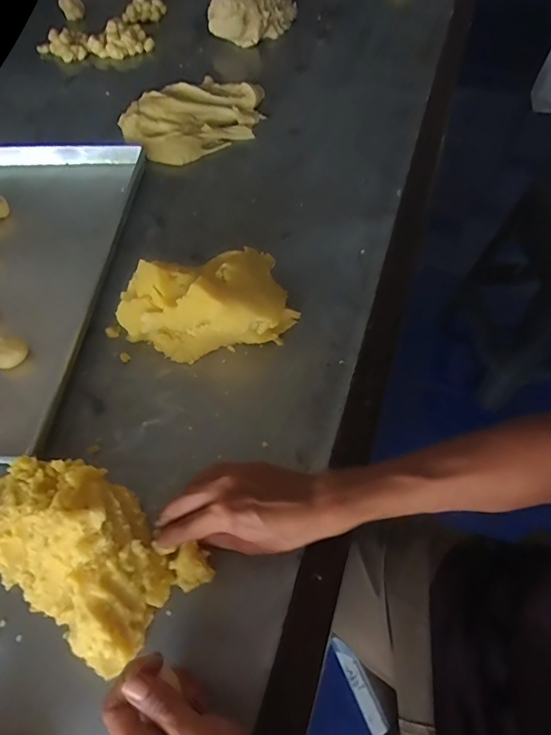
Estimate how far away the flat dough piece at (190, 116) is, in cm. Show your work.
Endpoints: (122, 136), (264, 93)
Physical span ≈ 24.6 cm
Span in pixels = √((264 - 122)² + (136 - 93)²) = 148 px
Focal length ≈ 450 px
Depth = focal length · physical span / span in pixels = 450 · 24.6 / 148 = 74.8 cm
